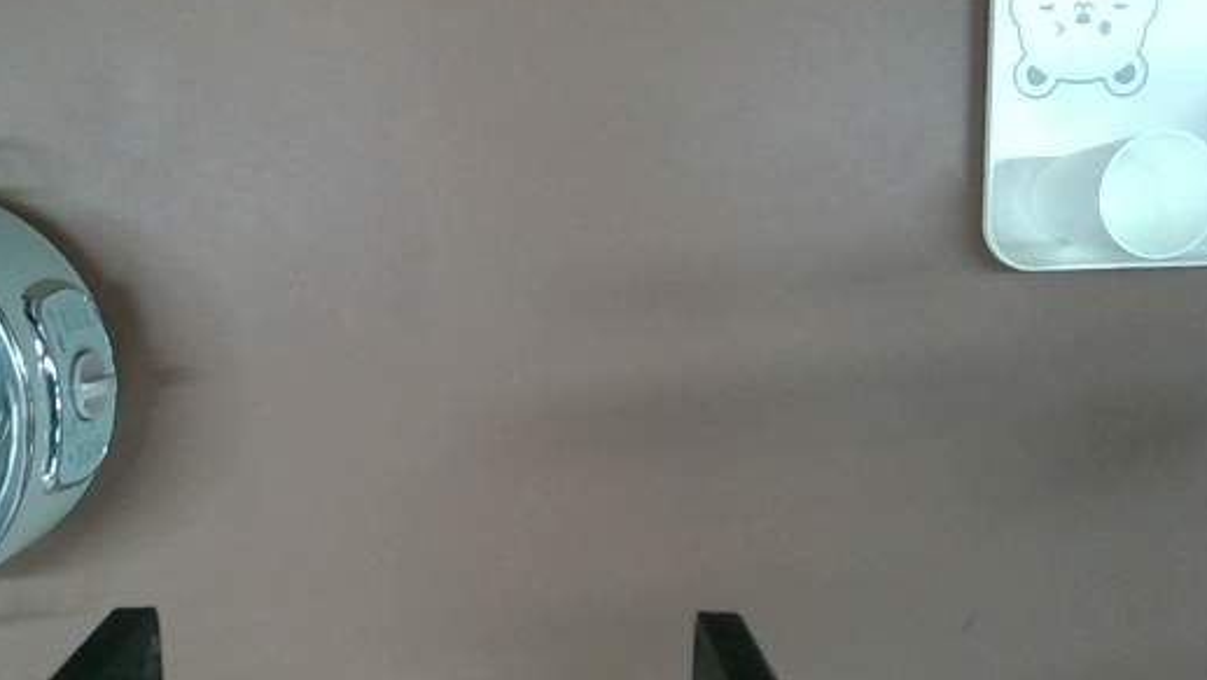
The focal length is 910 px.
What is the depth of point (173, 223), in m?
0.601
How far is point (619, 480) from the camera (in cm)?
63.1
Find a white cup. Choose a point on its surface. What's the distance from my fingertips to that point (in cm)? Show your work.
Where the fingertips would meet: pixel (426, 661), depth ≈ 16.4 cm
White cup: pixel (1142, 192), depth ≈ 54.3 cm
Ahead = object depth - fingertip depth = 54.3 - 16.4 = 37.9 cm
Right of the fingertips ≈ 40.9 cm
Down from the fingertips ≈ -13.8 cm
Total distance = √(ahead² + right² + down²) = √(37.9² + 40.9² + (-13.8)²) = 57.4 cm
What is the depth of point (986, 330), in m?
0.630
